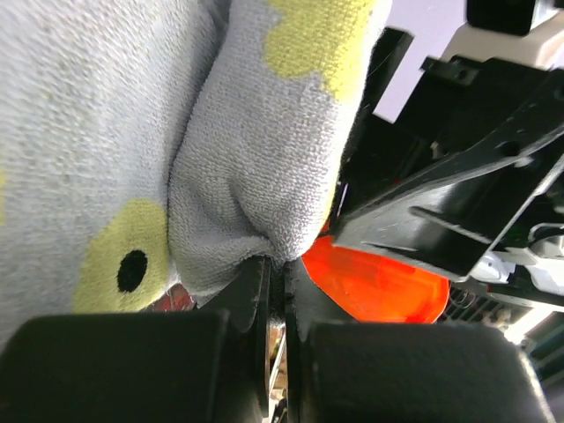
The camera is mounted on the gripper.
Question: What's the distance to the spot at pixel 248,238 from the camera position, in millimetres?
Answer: around 122 mm

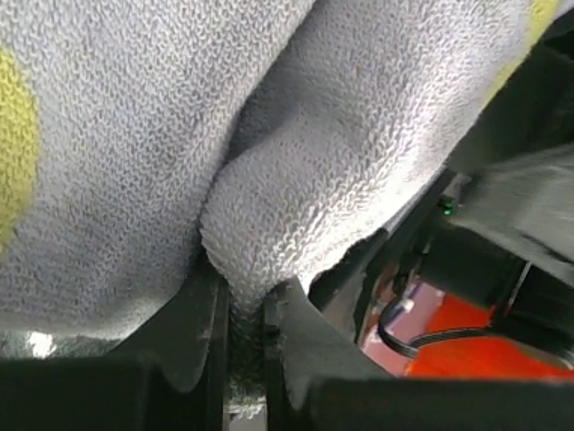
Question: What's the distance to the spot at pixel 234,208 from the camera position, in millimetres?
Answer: around 121 mm

